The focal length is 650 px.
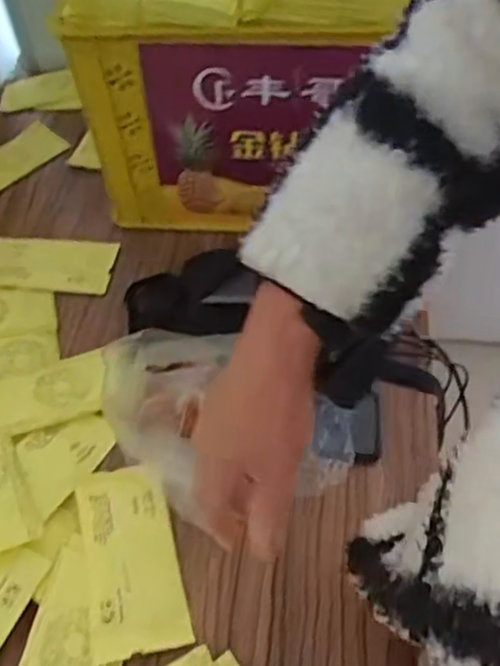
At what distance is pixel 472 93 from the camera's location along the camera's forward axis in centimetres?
30.6

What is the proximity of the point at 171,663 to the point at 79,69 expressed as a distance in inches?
23.48

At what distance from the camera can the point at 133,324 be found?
75.2 centimetres

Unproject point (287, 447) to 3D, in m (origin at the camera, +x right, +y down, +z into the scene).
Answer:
(0.019, 0.060, 0.345)

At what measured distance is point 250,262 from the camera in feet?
1.123

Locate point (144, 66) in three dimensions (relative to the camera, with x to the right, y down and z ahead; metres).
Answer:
(-0.112, -0.282, 0.679)

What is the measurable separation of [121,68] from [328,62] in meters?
0.223

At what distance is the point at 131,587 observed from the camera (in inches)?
23.47

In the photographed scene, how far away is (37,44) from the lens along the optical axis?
44.00 inches

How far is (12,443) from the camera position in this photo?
66.6 cm

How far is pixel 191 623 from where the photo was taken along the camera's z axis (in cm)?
58.5

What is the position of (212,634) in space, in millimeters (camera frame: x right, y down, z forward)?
(-33, 262, 575)

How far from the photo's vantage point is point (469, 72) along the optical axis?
11.91 inches

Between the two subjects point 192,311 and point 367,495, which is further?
point 192,311

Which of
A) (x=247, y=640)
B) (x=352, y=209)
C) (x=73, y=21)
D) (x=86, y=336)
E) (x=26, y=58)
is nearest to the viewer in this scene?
(x=352, y=209)

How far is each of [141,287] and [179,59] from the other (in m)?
0.261

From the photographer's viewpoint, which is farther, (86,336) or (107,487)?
(86,336)

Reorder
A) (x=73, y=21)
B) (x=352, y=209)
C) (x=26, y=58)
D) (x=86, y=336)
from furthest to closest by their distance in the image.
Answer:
(x=26, y=58), (x=86, y=336), (x=73, y=21), (x=352, y=209)

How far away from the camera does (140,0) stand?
62.1 centimetres

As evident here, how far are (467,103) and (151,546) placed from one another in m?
0.482

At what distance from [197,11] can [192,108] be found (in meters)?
0.113

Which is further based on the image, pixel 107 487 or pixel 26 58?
pixel 26 58

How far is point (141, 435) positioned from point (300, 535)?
17.2cm
